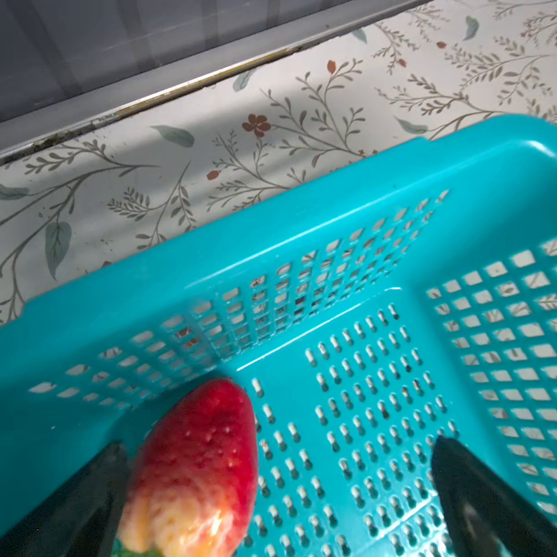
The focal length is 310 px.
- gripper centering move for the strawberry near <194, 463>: left: 1.5 inches; down: 1.6 inches
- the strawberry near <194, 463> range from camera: 5.4 inches
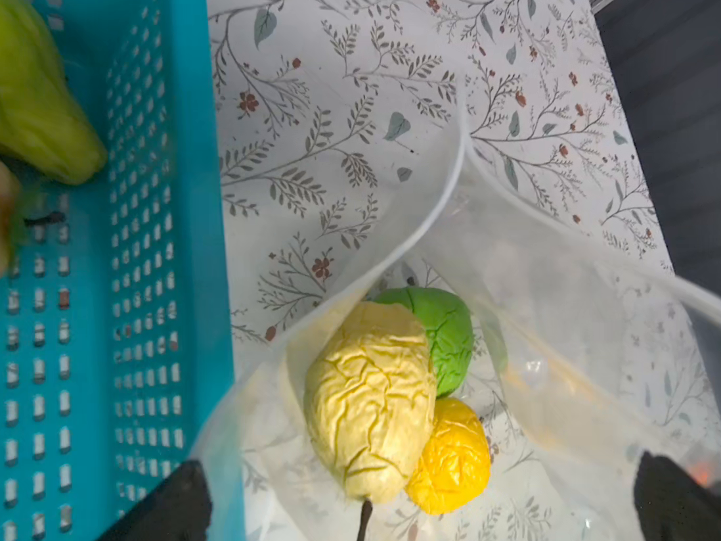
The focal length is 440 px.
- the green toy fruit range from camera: 10.1 inches
